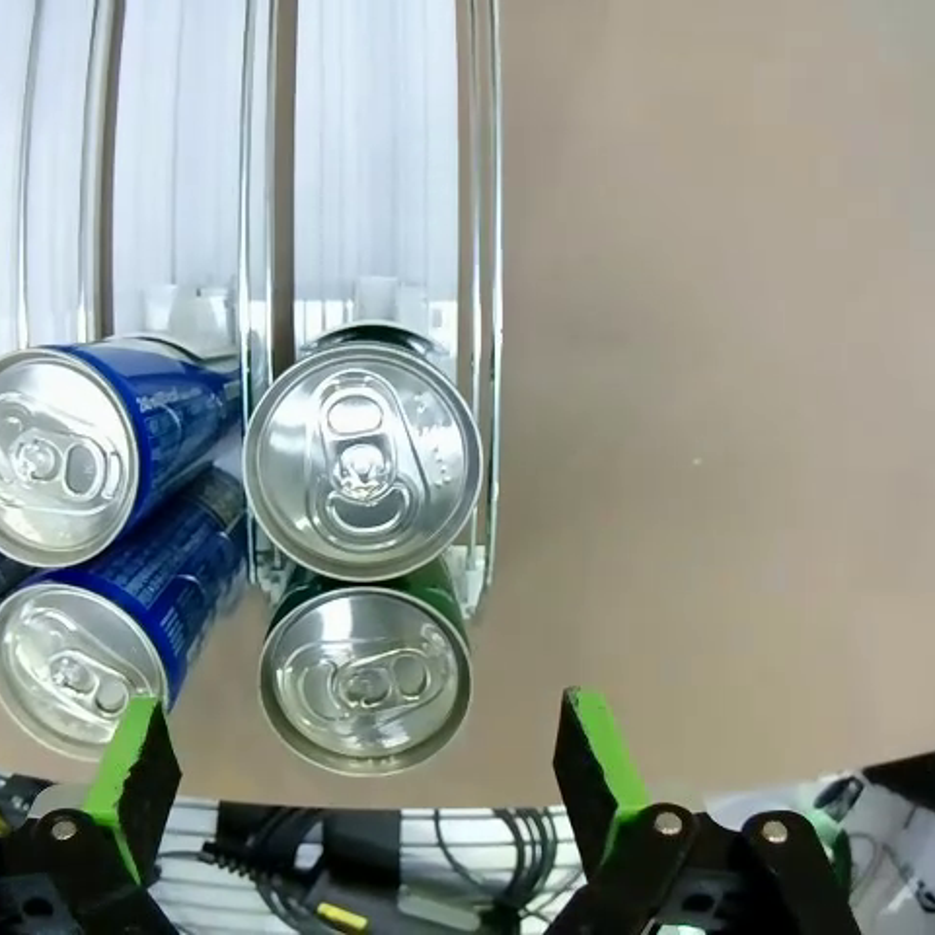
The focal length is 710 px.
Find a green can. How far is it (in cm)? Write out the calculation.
Pixel: (365, 667)
Endpoints: (260, 677), (470, 663)
Apparent size = √((470 - 260)² + (677 - 663)²) = 210 px
Real size ≈ 4.9 cm
Distance from the camera = focal length · real size / apparent size = 710 · 4.9 / 210 = 16.6 cm
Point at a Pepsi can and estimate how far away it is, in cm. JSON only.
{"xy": [78, 437], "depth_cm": 14.8}
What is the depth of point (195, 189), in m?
0.264
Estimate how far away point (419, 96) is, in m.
0.254
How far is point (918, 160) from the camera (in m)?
0.255
